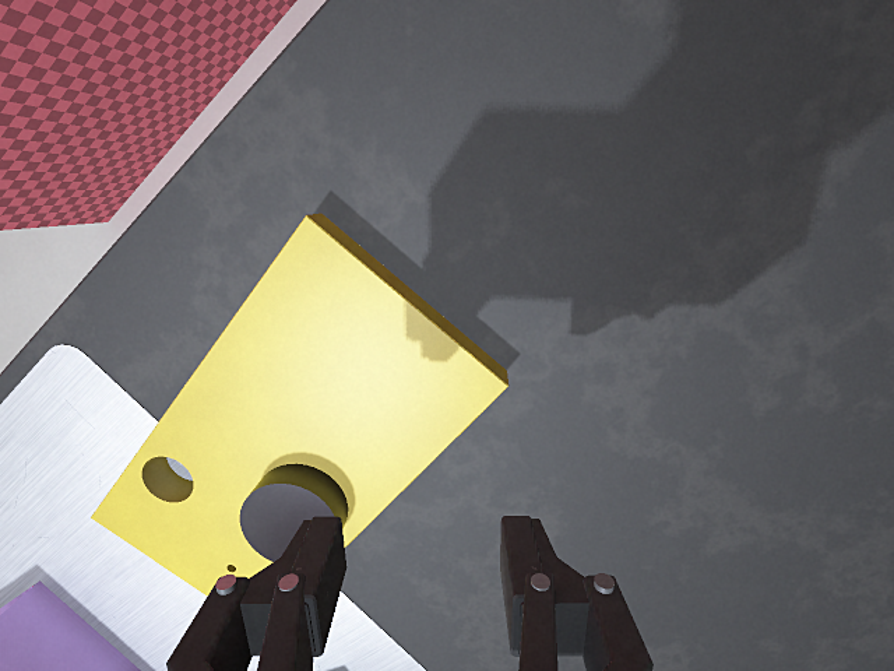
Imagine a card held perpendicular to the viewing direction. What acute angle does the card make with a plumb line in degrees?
72
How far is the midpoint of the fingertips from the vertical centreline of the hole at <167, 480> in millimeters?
151
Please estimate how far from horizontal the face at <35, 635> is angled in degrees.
90
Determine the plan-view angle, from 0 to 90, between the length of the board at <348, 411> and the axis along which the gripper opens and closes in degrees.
49
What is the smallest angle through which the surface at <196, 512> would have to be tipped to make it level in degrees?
0
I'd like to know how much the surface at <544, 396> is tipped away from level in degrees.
0
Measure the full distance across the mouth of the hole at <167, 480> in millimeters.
28
